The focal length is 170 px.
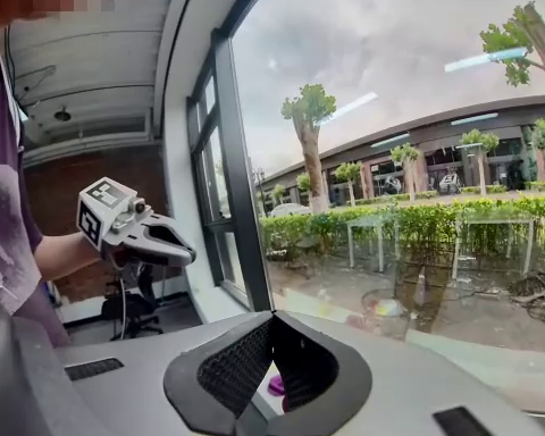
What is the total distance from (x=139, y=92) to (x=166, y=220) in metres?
1.978

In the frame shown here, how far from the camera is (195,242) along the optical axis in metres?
1.379

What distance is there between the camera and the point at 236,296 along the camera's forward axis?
1.158 metres

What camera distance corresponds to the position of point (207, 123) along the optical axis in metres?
1.053

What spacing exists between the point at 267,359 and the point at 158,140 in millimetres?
2457

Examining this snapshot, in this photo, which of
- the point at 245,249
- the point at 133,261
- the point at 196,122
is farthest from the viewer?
the point at 196,122

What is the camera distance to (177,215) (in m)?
1.317

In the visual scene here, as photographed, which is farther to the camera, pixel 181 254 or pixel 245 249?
pixel 245 249

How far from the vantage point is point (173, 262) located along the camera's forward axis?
0.202 metres

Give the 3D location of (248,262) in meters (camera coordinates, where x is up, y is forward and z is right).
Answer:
(-0.223, 0.832, -0.121)

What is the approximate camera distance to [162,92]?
4.243 ft

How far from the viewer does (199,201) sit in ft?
4.595

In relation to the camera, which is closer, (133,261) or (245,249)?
(133,261)

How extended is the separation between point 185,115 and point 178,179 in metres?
0.639

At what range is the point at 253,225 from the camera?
2.799 ft

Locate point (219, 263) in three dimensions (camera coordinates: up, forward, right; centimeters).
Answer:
(-40.8, 145.7, -47.0)

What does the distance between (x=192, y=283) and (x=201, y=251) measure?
29.1 centimetres

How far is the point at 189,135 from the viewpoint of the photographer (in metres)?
1.389

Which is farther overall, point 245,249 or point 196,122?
point 196,122

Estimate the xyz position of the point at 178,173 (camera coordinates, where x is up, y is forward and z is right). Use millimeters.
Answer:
(390, 1339, -793)

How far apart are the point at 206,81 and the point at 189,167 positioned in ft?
2.453

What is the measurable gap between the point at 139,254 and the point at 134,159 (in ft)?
7.509

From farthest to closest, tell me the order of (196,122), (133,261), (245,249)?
1. (196,122)
2. (245,249)
3. (133,261)
